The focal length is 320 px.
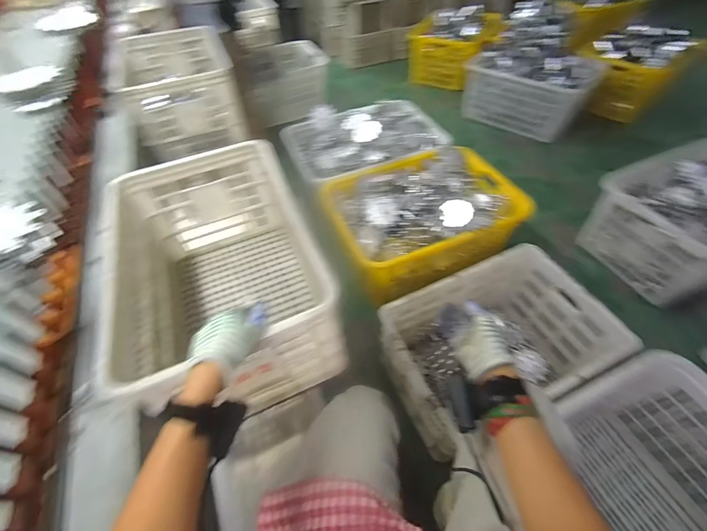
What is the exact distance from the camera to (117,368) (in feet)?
1.689

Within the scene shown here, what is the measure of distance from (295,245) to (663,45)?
246.3cm

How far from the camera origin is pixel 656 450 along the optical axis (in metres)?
1.014

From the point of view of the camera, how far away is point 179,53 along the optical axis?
133.8 cm

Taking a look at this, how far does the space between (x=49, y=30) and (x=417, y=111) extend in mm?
1544

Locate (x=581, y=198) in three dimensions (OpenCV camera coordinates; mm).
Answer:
(1365, -402, 1921)

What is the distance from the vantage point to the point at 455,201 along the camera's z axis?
1314 millimetres

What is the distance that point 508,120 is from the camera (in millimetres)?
2169

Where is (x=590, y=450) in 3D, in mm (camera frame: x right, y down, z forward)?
(798, 624, 1082)

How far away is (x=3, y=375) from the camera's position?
47.1 cm

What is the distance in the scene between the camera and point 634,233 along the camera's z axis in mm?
1322

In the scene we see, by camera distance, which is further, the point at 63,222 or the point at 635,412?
the point at 635,412

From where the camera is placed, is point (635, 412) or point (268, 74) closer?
point (635, 412)

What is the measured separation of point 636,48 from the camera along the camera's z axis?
1965mm

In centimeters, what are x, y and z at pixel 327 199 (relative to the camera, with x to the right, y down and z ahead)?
(-11.3, -29.1, 141.4)

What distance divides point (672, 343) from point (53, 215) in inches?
80.92

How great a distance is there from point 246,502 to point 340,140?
5.006 ft

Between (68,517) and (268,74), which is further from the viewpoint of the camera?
(268,74)

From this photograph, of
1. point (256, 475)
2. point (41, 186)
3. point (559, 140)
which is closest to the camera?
point (256, 475)

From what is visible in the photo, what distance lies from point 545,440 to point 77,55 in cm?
165.6

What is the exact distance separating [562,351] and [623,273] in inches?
23.45

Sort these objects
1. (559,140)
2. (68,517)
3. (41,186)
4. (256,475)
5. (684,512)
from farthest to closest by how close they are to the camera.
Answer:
(559,140), (684,512), (41,186), (256,475), (68,517)

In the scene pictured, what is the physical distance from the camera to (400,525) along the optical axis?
45.3cm
